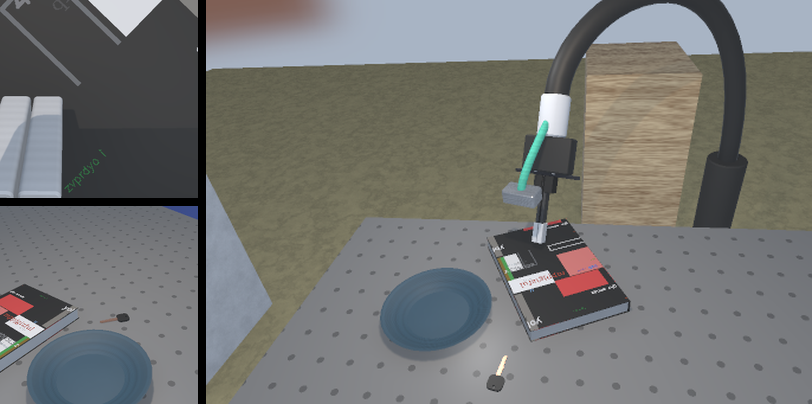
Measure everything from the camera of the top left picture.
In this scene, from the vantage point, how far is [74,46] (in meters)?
0.11

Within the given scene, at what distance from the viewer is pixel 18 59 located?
0.11 m

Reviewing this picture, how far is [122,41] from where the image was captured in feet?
0.36

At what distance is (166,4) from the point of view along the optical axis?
10.8 centimetres

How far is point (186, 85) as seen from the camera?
11.3 centimetres

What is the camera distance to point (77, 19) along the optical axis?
4.22 inches
